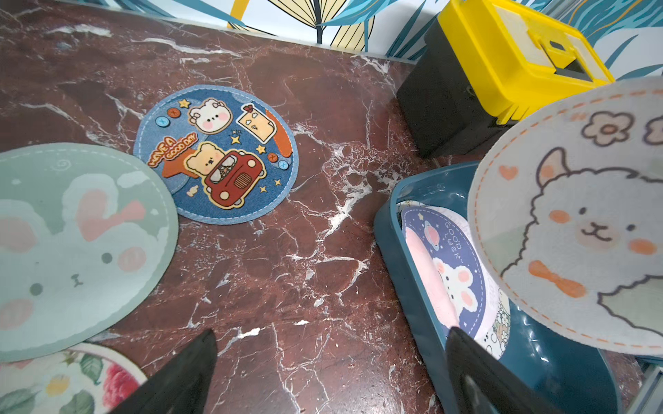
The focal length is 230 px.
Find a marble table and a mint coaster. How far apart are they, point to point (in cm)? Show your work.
Marble table: at (287, 250), depth ≈ 27.6 cm
Mint coaster: at (78, 247), depth ≈ 20.6 cm
Difference in the image plane ≈ 17.4 cm
Depth difference = 27.6 − 20.6 = 7.0 cm
Total distance = √(difference in the image plane² + depth difference²) = √(17.4² + 7.0²) = 18.8 cm
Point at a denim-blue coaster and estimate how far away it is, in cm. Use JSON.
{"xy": [214, 154], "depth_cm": 28.1}
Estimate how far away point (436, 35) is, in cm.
34.3
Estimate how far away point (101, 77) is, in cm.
26.4
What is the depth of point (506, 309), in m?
0.362
